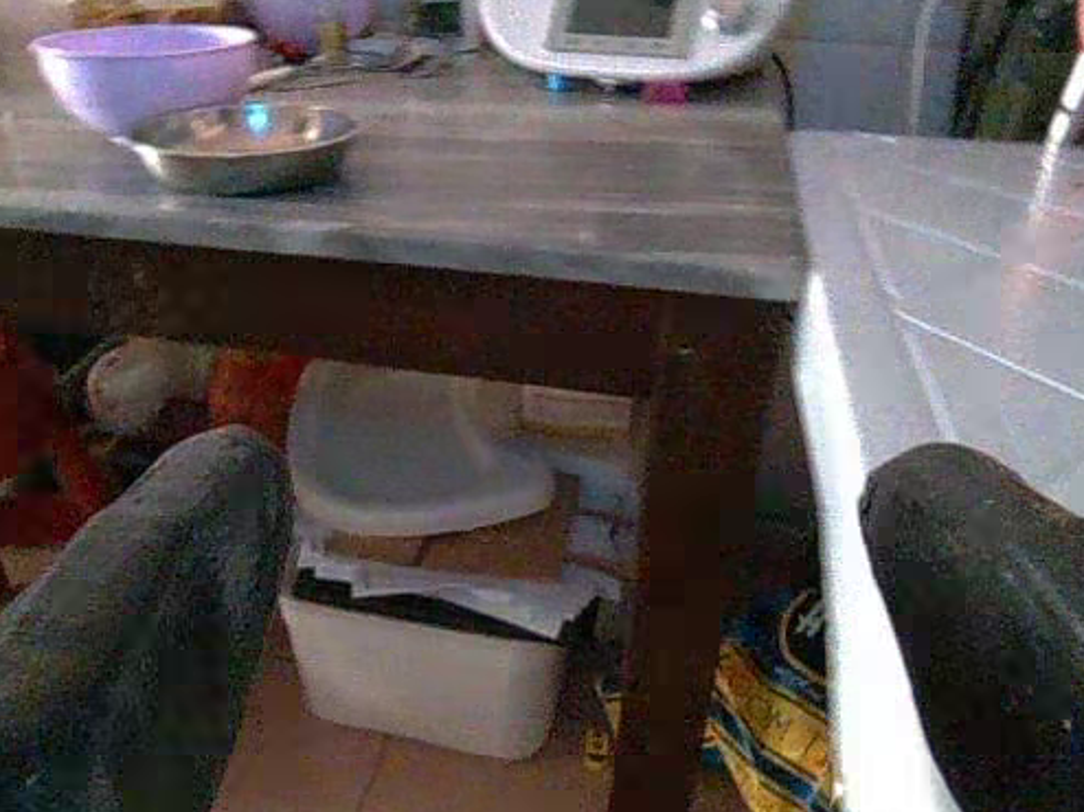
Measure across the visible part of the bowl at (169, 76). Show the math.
Actual size ≈ 12.2 cm
Edges: (50, 86), (255, 70)
Apparent size = √((255 - 50)² + (86 - 70)²) = 206 px
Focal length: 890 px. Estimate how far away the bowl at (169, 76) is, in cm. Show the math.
Depth = focal length × actual size / apparent size = 890 × 12.2 / 206 = 52.7 cm
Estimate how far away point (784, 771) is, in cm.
82.5
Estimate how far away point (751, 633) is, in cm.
88.7
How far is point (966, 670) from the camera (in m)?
0.079
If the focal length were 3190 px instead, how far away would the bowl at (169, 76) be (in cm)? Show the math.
Depth = focal length × actual size / apparent size = 3190 × 12.2 / 206 = 188.9 cm
